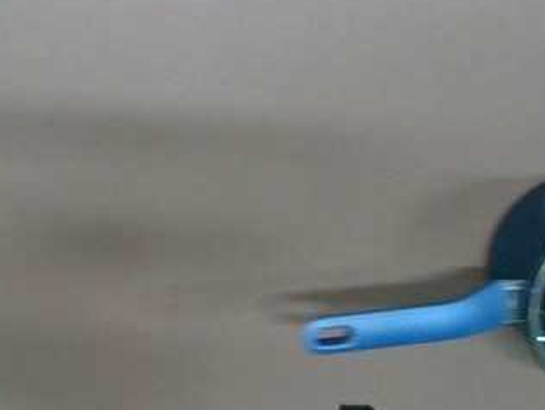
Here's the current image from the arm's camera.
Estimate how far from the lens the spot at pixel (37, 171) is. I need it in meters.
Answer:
0.529
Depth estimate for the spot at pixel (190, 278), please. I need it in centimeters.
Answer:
57.9
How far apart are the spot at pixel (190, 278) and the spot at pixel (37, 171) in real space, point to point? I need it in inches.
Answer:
6.2
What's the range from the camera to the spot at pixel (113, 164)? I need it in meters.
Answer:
0.538
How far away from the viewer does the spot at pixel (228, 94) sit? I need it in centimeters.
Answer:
53.5
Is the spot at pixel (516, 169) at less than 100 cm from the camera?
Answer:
Yes.
